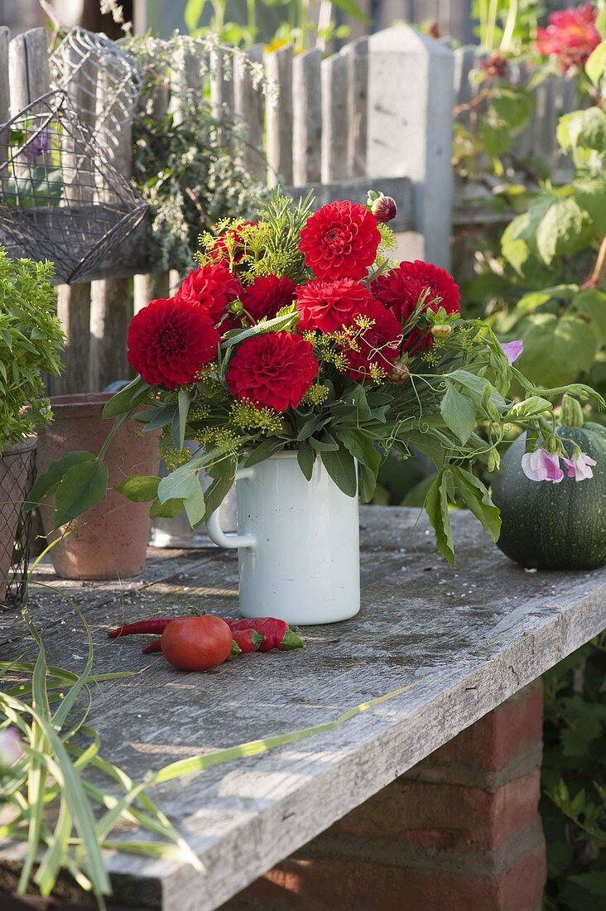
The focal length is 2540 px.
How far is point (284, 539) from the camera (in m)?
2.539
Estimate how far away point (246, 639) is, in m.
2.444
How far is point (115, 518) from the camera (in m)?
2.746
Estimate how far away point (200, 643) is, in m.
2.393
